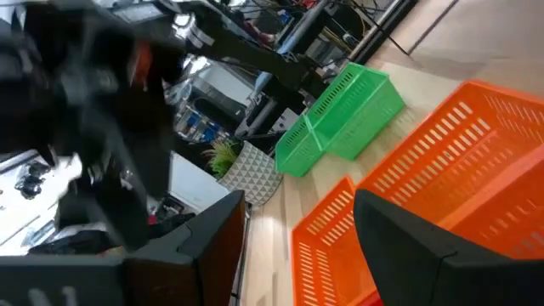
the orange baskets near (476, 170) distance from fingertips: 0.248 m
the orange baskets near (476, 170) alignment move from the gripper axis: 0.187 m right, then 0.054 m down
